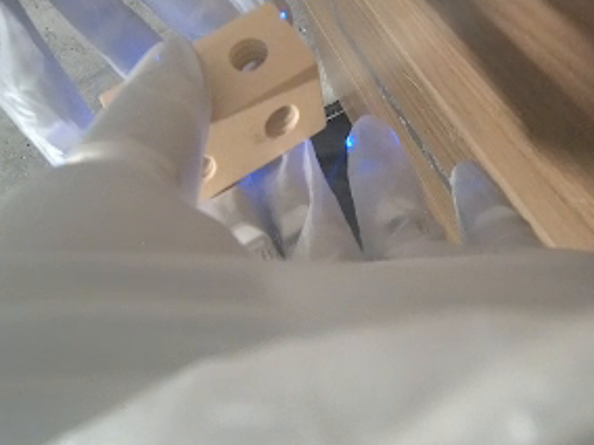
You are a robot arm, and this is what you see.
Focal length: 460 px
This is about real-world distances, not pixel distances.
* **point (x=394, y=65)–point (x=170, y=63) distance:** 29.6 cm
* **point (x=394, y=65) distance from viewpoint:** 37.2 cm
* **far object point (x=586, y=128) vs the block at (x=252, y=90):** point (x=586, y=128)
